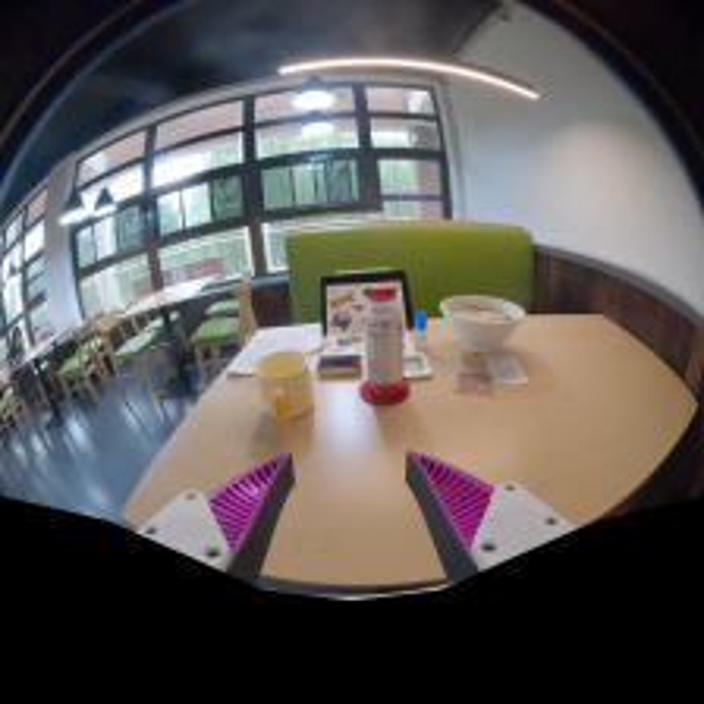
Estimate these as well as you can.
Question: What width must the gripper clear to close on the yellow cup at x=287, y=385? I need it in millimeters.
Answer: My estimate is 72 millimetres.

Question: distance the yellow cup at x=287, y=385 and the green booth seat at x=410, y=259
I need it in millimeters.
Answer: It's about 1008 millimetres.

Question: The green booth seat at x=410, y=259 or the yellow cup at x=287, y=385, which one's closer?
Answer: I'd say the yellow cup.

